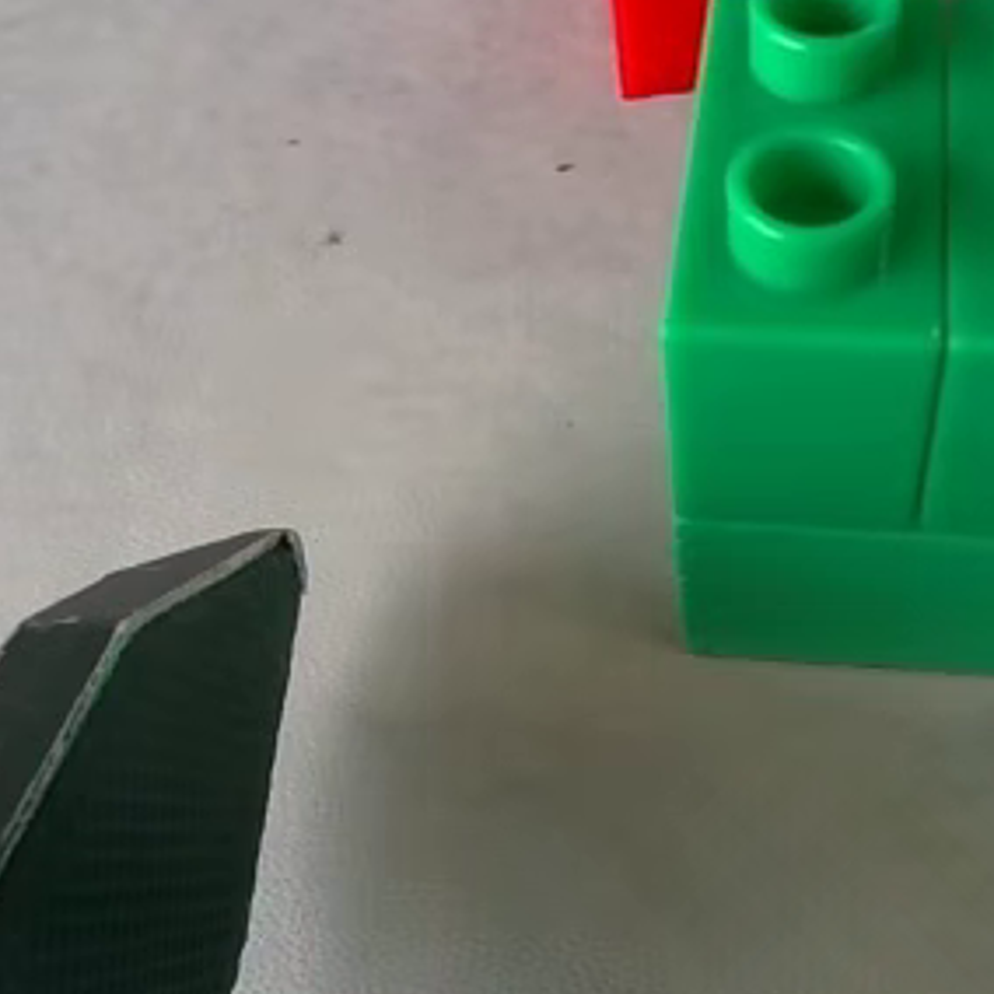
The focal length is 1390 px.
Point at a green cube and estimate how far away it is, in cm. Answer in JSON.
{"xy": [810, 250], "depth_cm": 7.6}
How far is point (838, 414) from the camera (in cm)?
8.1
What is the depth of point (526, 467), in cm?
11.2
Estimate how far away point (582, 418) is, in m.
0.115
